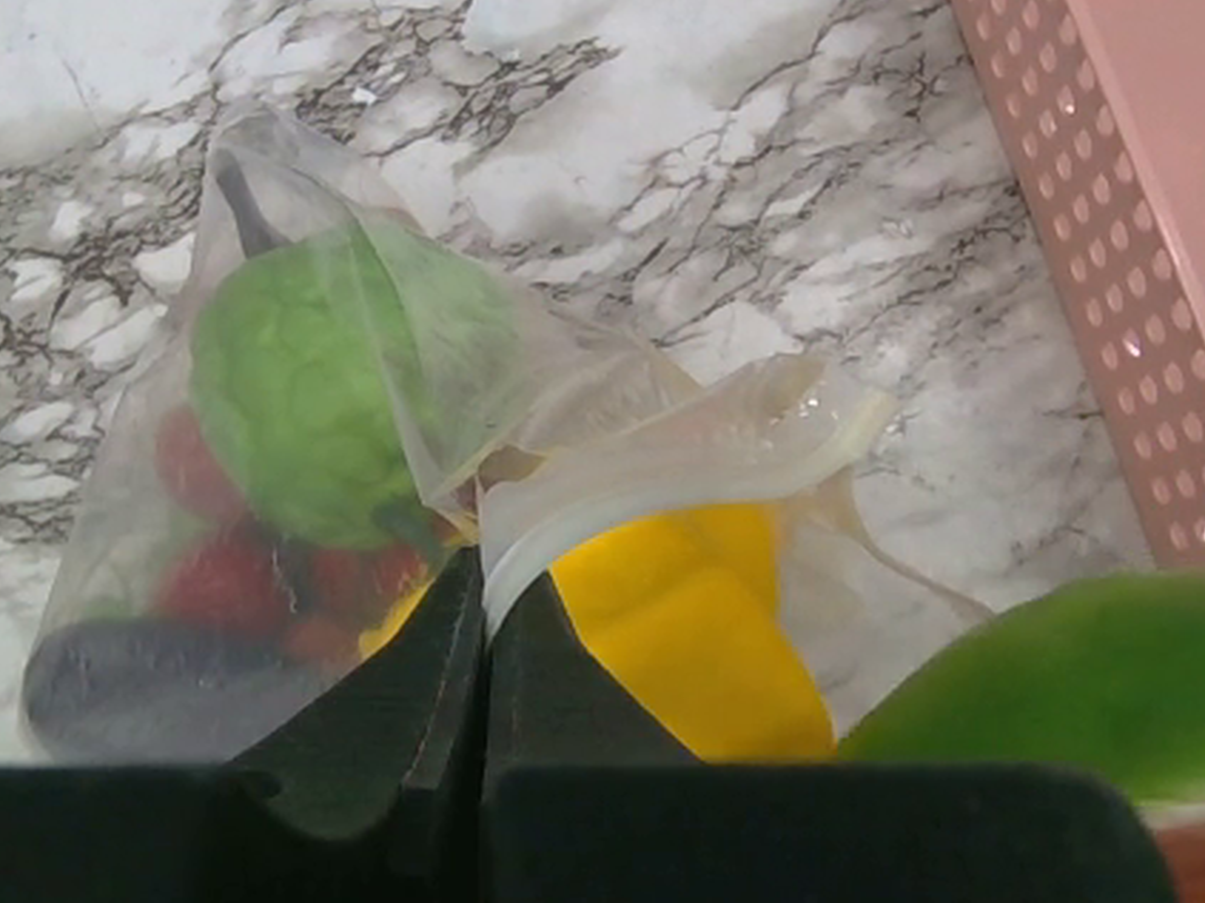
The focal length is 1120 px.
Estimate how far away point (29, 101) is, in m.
0.400
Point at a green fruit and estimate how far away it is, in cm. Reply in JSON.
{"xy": [1177, 687], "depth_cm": 12.3}
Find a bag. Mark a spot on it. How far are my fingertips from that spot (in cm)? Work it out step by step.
Where the fingertips would meet: pixel (499, 574), depth ≈ 14.9 cm
Bag: pixel (354, 405), depth ≈ 32.4 cm
Forward = object depth - fingertip depth = 32.4 - 14.9 = 17.5 cm
Right of the fingertips ≈ -5.0 cm
Down from the fingertips ≈ -2.7 cm
Distance = sqrt(forward^2 + right^2 + down^2) = sqrt(17.5^2 + (-5.0)^2 + (-2.7)^2) = 18.4 cm
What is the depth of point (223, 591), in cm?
35.7
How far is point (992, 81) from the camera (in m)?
0.378
